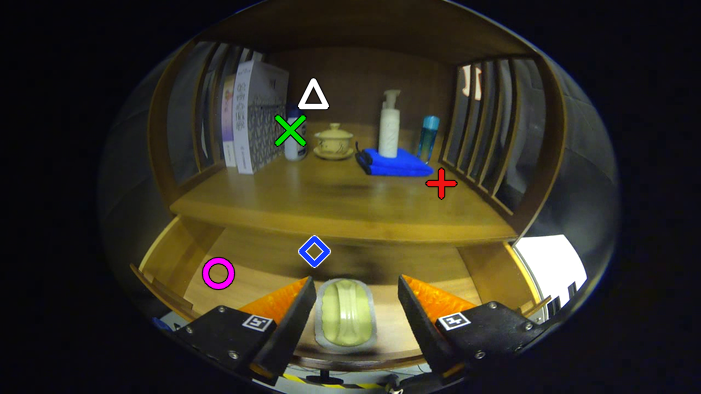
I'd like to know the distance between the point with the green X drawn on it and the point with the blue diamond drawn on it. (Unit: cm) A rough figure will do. 26 cm.
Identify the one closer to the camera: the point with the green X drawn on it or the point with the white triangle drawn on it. The point with the green X drawn on it.
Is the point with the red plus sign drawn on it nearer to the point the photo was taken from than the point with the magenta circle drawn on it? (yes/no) No.
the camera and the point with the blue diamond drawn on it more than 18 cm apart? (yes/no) Yes.
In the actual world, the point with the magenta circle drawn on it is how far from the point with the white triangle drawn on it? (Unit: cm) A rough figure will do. 50 cm.
